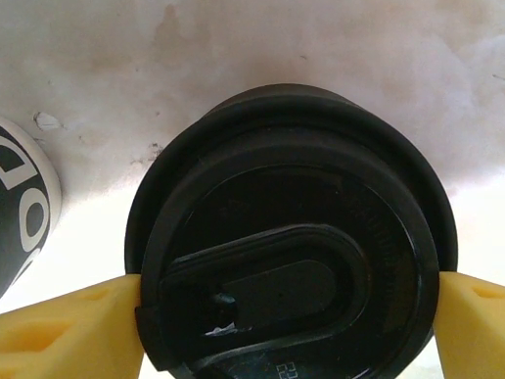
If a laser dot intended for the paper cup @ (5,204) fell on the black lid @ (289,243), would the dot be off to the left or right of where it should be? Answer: Right.
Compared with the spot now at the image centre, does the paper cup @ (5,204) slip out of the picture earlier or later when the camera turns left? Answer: Later.
